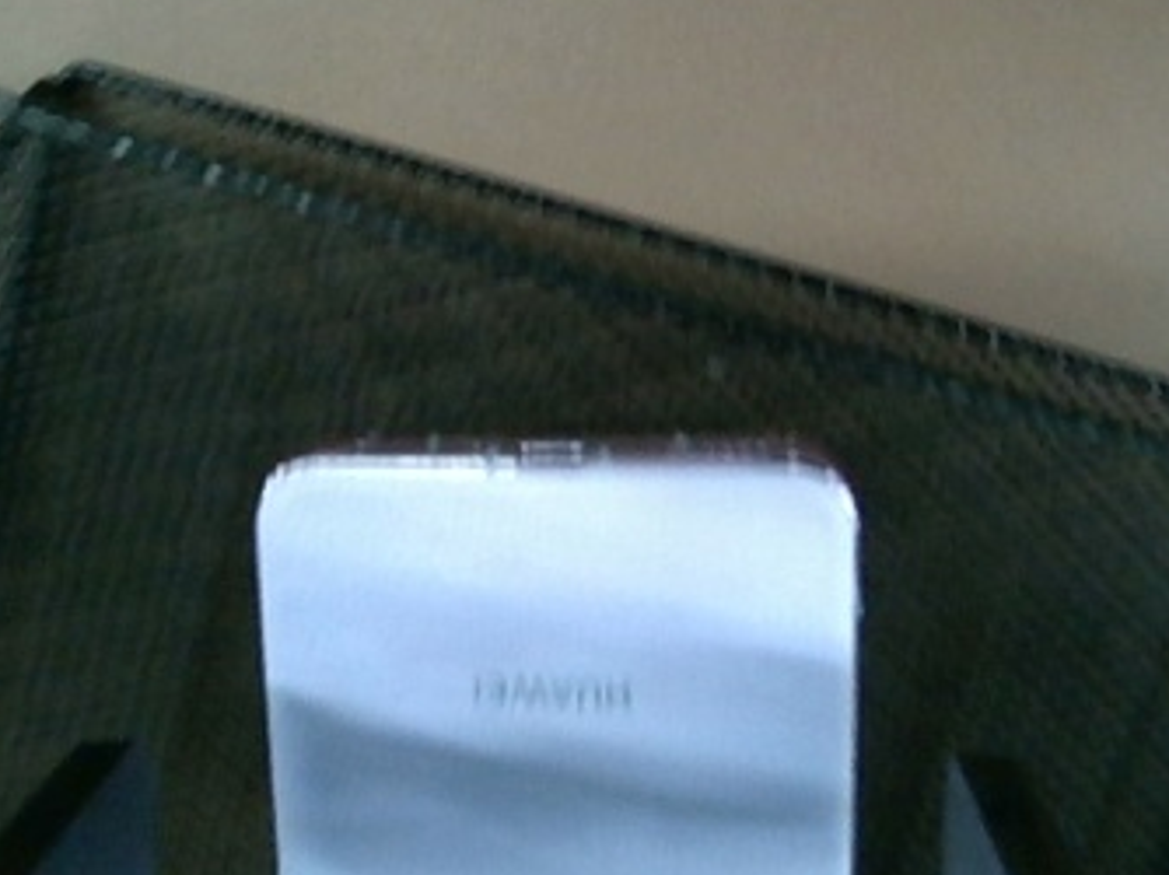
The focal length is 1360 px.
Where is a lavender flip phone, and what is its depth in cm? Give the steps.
Pixel: (561, 757)
Edge pixels: (270, 767), (855, 776)
Size in the image = sqrt((855 - 270)^2 + (776 - 767)^2) = 585 px
Real size: about 7.2 cm
Depth = focal length * real size / size in the image = 1360 * 7.2 / 585 = 16.7 cm
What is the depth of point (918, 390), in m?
0.244
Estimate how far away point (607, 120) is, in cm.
23.9
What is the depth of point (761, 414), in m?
0.245
